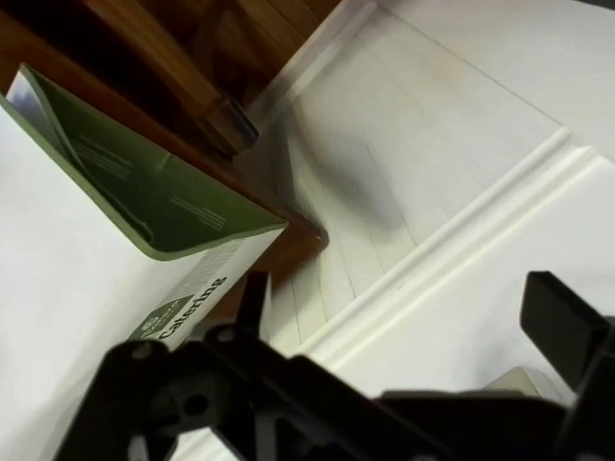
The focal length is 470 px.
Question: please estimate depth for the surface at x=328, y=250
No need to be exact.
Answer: 0.60 meters

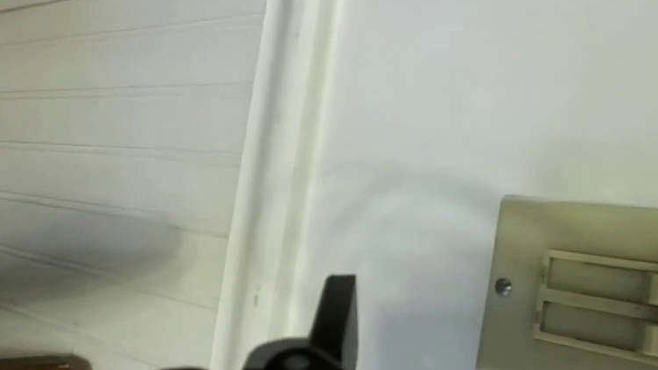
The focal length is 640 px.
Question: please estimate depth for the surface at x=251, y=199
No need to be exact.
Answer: 0.38 meters

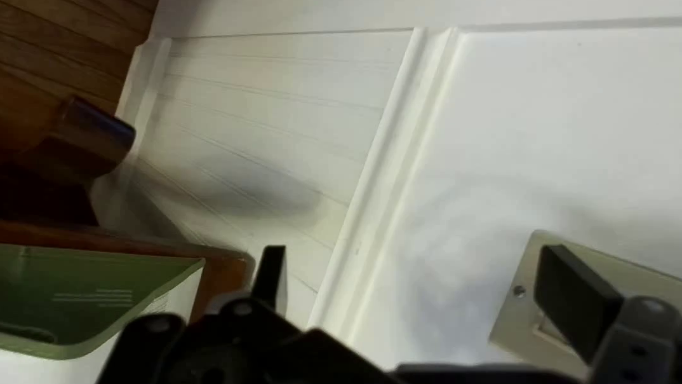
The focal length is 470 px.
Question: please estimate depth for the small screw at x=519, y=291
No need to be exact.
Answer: 0.26 meters

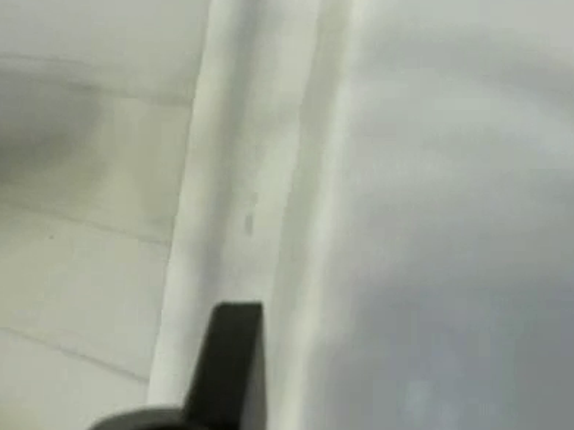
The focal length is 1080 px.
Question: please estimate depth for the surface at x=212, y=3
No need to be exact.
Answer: 0.32 meters

